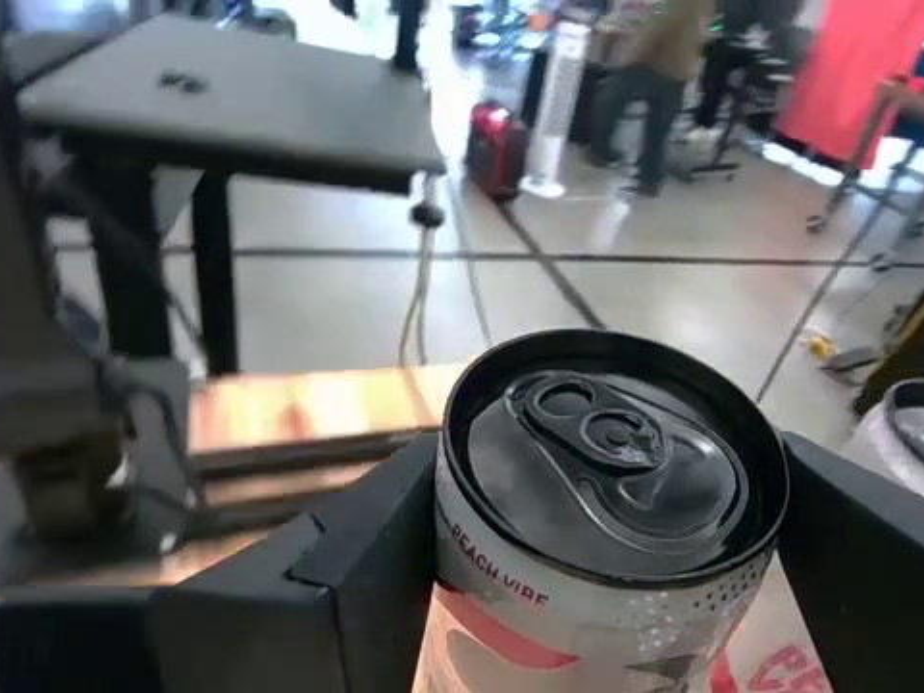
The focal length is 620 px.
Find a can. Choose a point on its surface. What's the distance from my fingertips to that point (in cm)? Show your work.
Where the fingertips would meet: at (615, 456), depth ≈ 10.9 cm
Can: at (613, 487), depth ≈ 9.4 cm
Forward = object depth − fingertip depth = 9.4 − 10.9 = -1.5 cm
Right of the fingertips ≈ -0.2 cm
Down from the fingertips ≈ 0.2 cm
Total distance = √(forward² + right² + down²) = √((-1.5)² + (-0.2)² + 0.2²) = 1.5 cm
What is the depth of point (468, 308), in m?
2.42
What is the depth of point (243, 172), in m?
0.72
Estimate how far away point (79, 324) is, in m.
0.35
